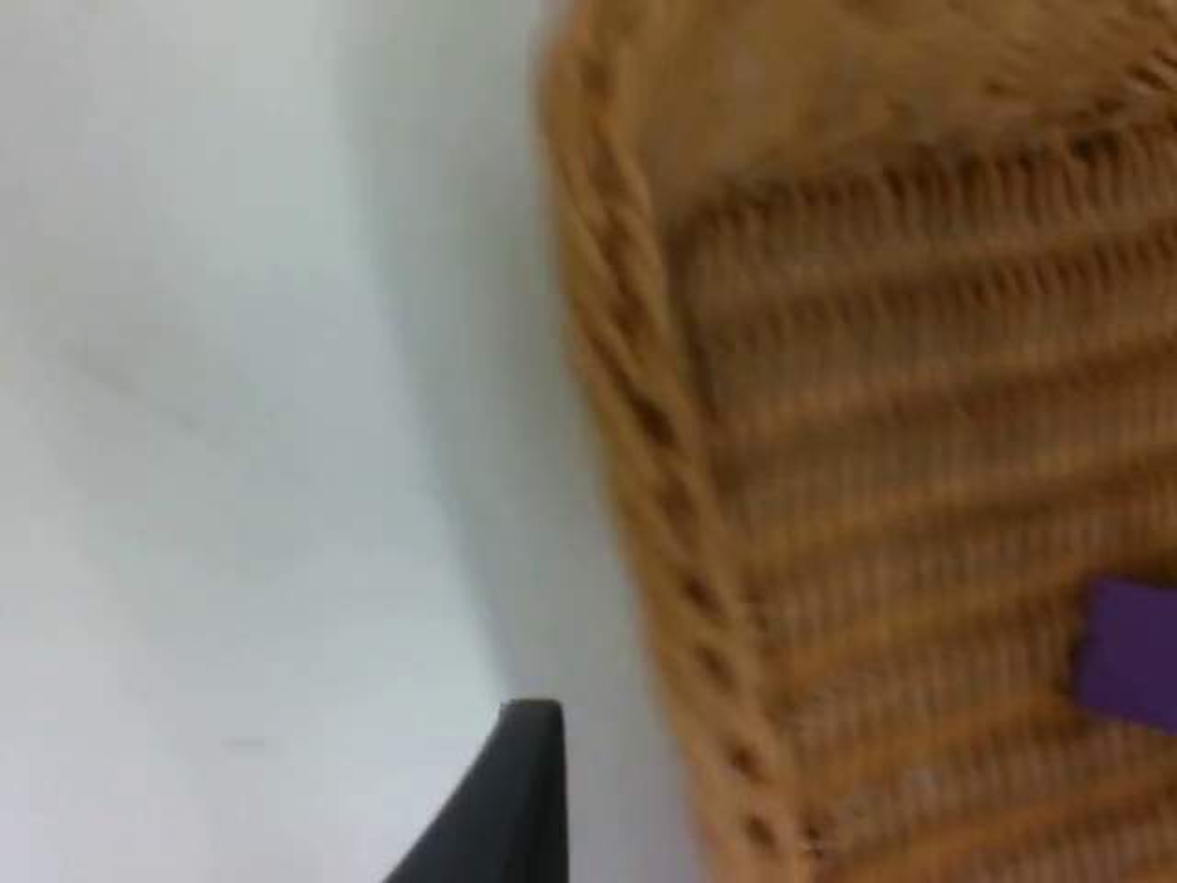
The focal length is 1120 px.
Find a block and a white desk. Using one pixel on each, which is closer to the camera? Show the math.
Block: at (1126, 653), depth ≈ 25.1 cm
White desk: at (221, 460), depth ≈ 21.1 cm
Compare the depths: 21.1 < 25.1
Answer: white desk
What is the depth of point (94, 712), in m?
0.209
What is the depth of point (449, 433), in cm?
22.2
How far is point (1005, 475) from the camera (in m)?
0.250
